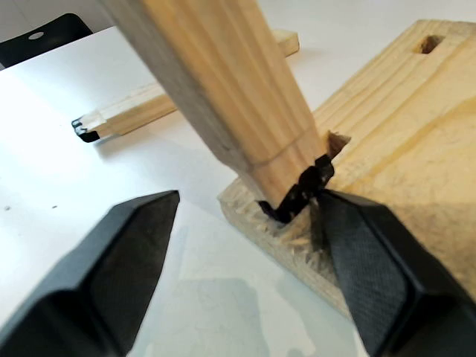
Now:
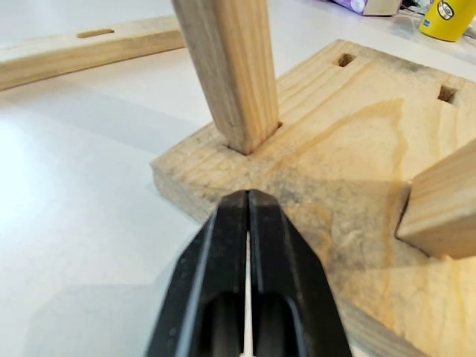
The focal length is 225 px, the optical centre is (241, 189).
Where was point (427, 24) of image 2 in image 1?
out of view
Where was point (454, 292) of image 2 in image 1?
out of view
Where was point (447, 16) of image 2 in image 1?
out of view
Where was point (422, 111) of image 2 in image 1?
out of view
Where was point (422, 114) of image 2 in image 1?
out of view
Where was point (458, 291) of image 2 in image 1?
out of view
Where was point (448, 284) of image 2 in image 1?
out of view
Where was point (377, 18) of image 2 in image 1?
out of view
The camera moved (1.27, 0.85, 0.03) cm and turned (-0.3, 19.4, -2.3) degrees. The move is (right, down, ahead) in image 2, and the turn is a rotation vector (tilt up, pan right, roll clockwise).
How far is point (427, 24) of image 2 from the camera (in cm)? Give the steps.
Same point in image 1: out of view, so can't triangulate
Estimated depth ~ 39.0 cm
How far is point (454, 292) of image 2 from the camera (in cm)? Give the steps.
Same point in image 1: out of view, so can't triangulate
Estimated depth ~ 8.2 cm
